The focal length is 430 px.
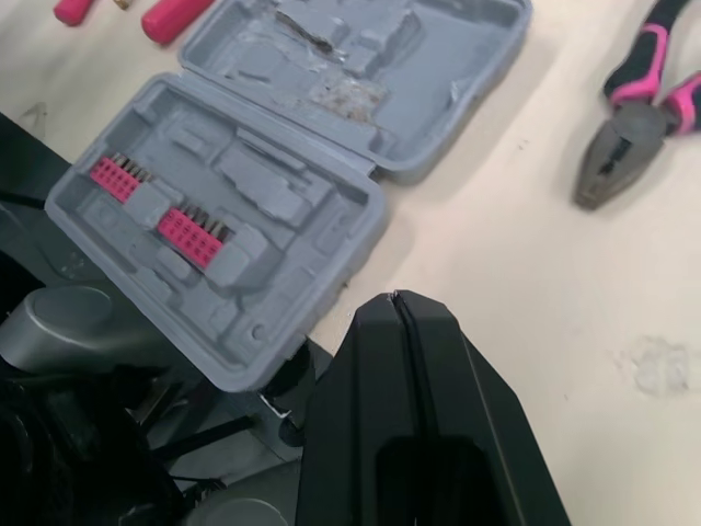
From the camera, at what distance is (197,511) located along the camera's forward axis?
25.9 cm

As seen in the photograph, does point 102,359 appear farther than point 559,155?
Yes

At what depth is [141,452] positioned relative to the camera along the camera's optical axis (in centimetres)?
28.0

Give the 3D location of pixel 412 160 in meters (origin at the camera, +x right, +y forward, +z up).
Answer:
(0.029, 0.211, 0.052)

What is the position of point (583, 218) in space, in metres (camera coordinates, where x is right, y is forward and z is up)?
(0.110, 0.202, 0.023)

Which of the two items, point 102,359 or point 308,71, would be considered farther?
point 102,359

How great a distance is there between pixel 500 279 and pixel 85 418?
25.4 cm

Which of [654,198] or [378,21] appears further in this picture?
[378,21]

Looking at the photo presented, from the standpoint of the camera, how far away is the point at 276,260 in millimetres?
221

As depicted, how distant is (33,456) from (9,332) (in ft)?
0.430

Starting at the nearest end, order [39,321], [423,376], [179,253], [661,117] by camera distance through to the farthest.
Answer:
[423,376], [661,117], [179,253], [39,321]

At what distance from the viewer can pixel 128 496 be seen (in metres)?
0.249

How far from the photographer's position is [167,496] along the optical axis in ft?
0.897

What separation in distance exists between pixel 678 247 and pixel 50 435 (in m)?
0.328

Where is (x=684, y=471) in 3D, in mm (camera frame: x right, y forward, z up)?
(124, 159, -77)

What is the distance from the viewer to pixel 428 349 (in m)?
0.070

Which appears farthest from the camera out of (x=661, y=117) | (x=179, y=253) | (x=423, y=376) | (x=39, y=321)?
(x=39, y=321)

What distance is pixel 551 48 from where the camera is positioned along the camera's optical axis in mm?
238

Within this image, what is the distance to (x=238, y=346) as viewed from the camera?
0.679ft

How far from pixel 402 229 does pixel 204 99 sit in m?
0.160

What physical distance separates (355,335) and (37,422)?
243mm

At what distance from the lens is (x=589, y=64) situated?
229 millimetres

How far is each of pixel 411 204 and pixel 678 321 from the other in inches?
5.07
